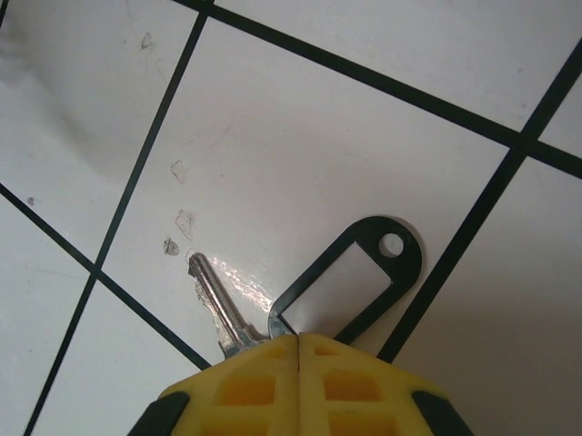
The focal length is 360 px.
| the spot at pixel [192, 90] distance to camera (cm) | 12 |
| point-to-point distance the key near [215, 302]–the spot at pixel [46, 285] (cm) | 8 |
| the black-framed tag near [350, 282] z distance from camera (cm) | 10 |
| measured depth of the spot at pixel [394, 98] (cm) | 9 |
